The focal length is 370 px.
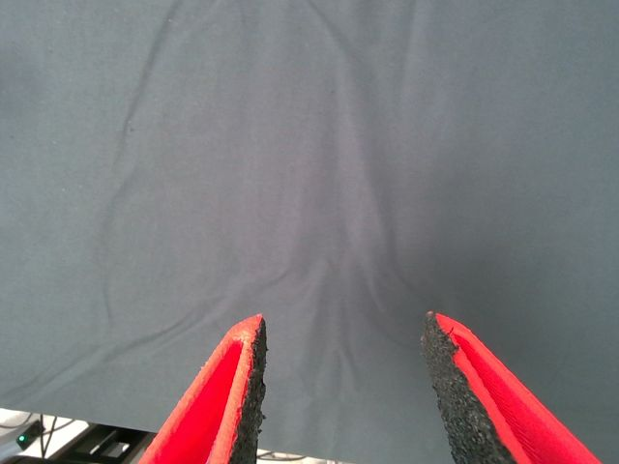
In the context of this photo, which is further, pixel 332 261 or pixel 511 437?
pixel 332 261

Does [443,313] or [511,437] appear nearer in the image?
[511,437]

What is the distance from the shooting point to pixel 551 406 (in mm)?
251

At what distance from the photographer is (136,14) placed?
0.210m

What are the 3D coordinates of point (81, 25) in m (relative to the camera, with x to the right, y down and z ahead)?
(-0.132, -0.123, 0.212)

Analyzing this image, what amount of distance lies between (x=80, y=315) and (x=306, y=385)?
0.159 metres

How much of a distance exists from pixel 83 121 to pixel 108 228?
0.218ft

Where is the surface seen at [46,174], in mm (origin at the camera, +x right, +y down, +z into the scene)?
(-165, -40, 229)

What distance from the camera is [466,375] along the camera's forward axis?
7.4cm

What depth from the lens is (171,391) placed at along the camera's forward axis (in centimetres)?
25.7

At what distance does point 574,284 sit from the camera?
9.23 inches

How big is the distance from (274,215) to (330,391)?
0.127 metres

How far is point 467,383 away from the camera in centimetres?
7.3

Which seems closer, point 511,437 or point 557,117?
point 511,437

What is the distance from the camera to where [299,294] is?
24.2 cm

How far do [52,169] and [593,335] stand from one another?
361 mm

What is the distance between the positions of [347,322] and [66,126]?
213mm

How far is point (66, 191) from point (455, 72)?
0.807ft

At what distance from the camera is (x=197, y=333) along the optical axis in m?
0.249

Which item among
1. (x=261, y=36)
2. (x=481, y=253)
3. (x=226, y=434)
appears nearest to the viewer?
(x=226, y=434)

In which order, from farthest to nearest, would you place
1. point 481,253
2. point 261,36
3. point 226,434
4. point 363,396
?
1. point 363,396
2. point 481,253
3. point 261,36
4. point 226,434

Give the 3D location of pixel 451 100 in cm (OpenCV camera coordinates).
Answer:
(8.1, -8.1, 21.5)

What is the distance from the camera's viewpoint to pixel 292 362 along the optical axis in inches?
9.91
